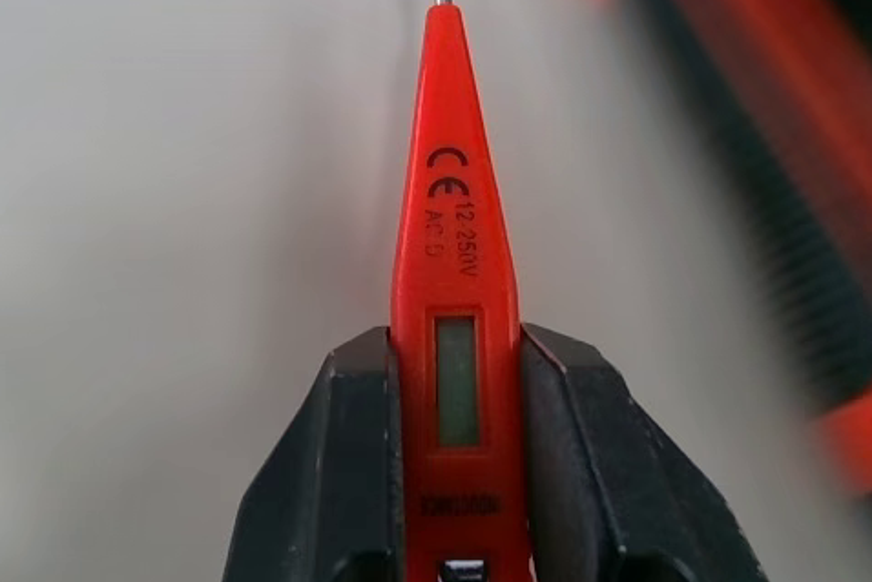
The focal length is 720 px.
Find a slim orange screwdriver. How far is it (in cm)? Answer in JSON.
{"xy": [455, 292], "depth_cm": 8.9}
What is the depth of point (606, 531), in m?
0.06
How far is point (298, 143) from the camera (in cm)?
10.2
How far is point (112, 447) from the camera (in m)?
0.09
